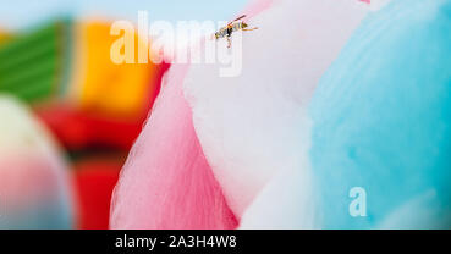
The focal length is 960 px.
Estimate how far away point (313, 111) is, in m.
0.372
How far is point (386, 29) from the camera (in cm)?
37.5
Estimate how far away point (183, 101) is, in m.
0.400
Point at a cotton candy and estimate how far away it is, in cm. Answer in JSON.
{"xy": [216, 101], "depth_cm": 38.7}
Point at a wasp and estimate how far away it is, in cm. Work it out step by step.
Pixel: (232, 29)
Endpoints: (213, 37), (247, 23)
Size in the image = sqrt((247 - 213)**2 + (37 - 23)**2) = 37 px
Real size ~ 1.6 cm
Depth = focal length * real size / size in the image = 960 * 1.6 / 37 = 41.5 cm
